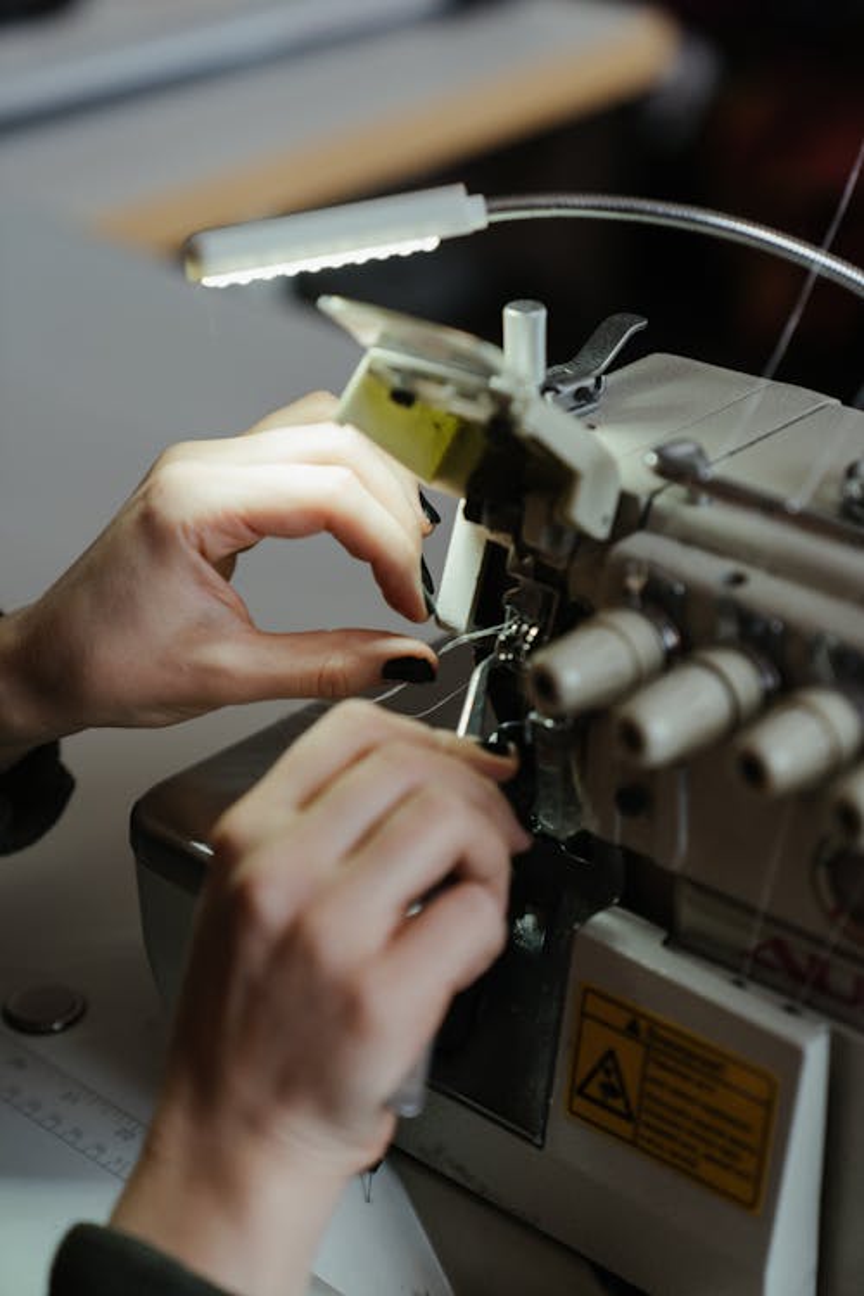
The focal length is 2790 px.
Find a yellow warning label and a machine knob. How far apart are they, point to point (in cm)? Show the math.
Yellow warning label: pixel (673, 1096), depth ≈ 79.5 cm
Machine knob: pixel (690, 707), depth ≈ 72.6 cm
Difference in the image plane ≈ 11.2 cm
Depth difference = 79.5 - 72.6 = 6.9 cm
Straight-line distance = √(difference in the image plane² + depth difference²) = √(11.2² + 6.9²) = 13.2 cm
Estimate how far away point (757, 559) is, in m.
0.761
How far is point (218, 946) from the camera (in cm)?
74.8
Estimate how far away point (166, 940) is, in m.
0.903
